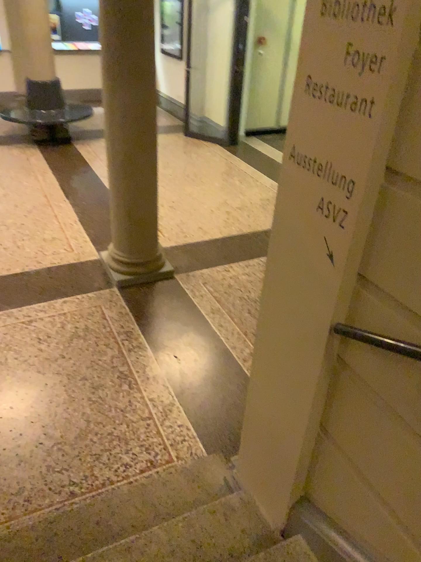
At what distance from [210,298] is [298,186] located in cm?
260

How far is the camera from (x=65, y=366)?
3.13 metres

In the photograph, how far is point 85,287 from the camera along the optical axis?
390cm

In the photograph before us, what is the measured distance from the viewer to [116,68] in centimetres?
322

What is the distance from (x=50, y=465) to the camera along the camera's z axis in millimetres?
2492

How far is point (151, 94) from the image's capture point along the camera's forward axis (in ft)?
11.0

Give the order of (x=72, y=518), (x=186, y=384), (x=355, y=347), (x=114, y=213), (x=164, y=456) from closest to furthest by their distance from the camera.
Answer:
(x=355, y=347), (x=72, y=518), (x=164, y=456), (x=186, y=384), (x=114, y=213)

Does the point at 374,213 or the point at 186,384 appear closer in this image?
the point at 374,213

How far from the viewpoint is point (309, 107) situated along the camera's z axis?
4.12 ft

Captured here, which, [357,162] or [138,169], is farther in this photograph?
[138,169]

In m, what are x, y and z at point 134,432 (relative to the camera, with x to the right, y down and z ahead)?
(-0.44, 0.91, 2.70)

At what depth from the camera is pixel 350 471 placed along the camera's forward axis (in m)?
1.49

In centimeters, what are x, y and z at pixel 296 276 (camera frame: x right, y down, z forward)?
(27, 1, 148)

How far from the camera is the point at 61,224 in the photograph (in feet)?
15.4

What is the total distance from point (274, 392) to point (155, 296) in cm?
228

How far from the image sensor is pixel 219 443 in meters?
2.65

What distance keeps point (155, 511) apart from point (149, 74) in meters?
2.76

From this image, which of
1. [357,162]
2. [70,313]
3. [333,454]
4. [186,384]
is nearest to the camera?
[357,162]

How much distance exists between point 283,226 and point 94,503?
1654mm

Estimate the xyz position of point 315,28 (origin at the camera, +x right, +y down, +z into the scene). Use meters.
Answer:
(0.27, -0.63, 1.19)

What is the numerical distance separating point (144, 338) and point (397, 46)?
274cm

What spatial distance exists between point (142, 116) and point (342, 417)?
8.81 feet

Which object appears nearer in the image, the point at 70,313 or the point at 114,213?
the point at 70,313
